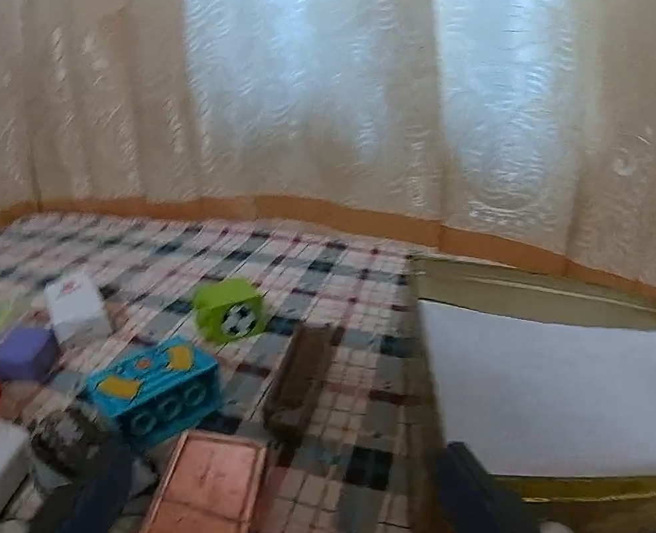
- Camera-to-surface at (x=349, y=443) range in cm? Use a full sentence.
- From the viewpoint of this photo, the surface at (x=349, y=443) is 19.6 centimetres away.
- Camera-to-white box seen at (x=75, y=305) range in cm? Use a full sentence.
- From the viewpoint of this photo, the white box seen at (x=75, y=305) is 25.3 centimetres away.
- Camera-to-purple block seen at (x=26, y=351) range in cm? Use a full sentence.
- From the viewpoint of this photo, the purple block seen at (x=26, y=351) is 21.1 centimetres away.
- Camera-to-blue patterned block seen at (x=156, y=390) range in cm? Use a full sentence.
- From the viewpoint of this photo, the blue patterned block seen at (x=156, y=390) is 17.7 centimetres away.
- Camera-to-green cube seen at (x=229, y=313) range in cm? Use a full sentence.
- From the viewpoint of this photo, the green cube seen at (x=229, y=313) is 26.3 centimetres away.
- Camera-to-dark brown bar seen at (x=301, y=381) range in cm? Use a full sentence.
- From the viewpoint of this photo, the dark brown bar seen at (x=301, y=381) is 21.7 centimetres away.
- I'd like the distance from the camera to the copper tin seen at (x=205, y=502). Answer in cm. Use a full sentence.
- The distance from the camera to the copper tin seen at (x=205, y=502) comes out to 13.7 centimetres.
